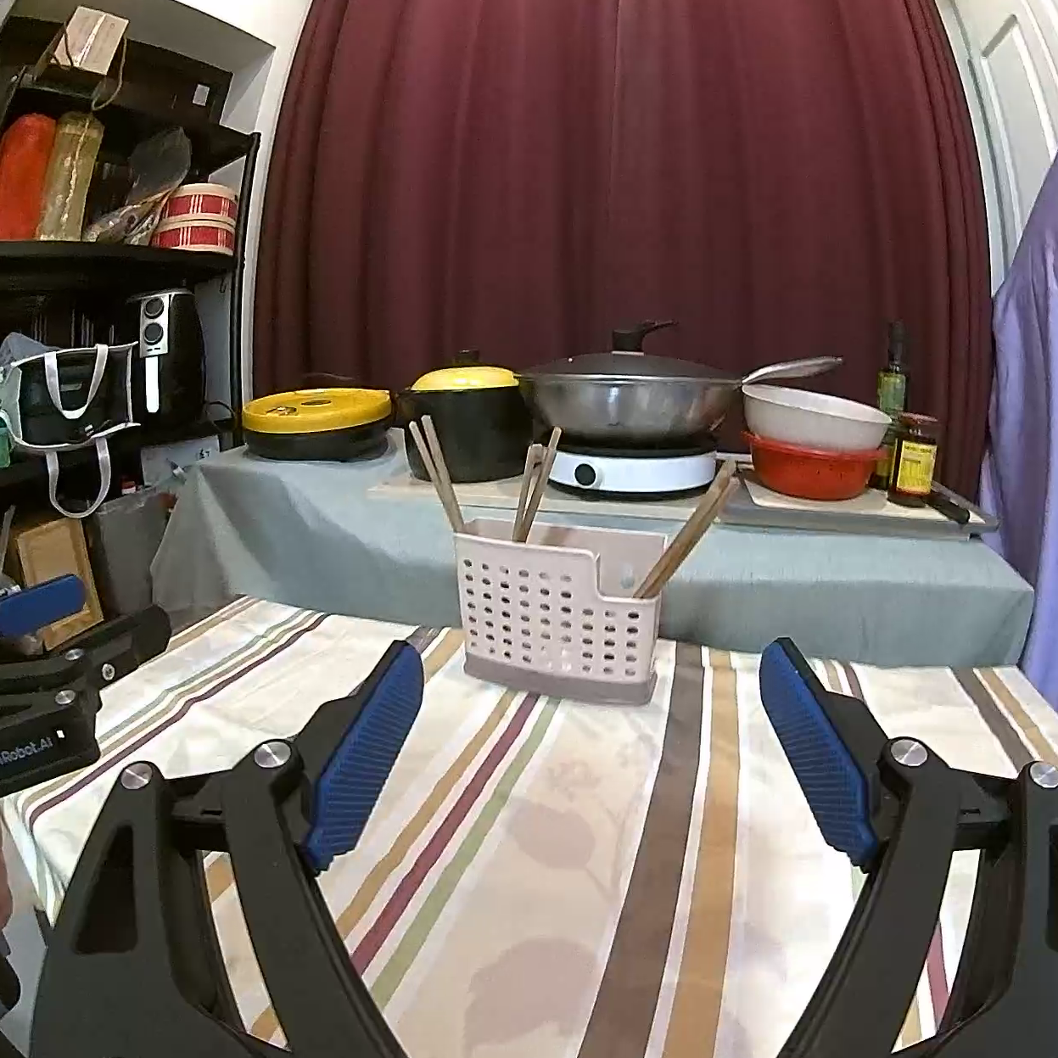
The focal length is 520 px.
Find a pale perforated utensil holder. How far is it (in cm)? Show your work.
Pixel: (551, 617)
Opposite edges: (547, 694), (561, 526)
Size in pixels = √((561 - 547)² + (694 - 526)²) = 169 px
Real size ≈ 15.6 cm
Distance = focal length · real size / size in pixels = 520 · 15.6 / 169 = 48.0 cm
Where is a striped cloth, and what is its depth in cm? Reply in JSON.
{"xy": [580, 885], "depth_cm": 25.4}
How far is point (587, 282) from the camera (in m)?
1.054
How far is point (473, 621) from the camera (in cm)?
47.2
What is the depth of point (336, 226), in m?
1.057
